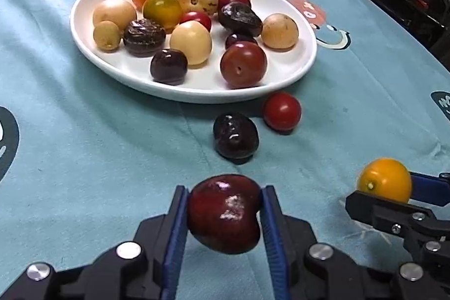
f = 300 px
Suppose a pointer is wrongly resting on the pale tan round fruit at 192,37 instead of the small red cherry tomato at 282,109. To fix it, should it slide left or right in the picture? Right.
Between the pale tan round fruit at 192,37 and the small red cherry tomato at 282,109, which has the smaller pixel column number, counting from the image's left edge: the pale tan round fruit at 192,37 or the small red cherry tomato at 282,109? The pale tan round fruit.
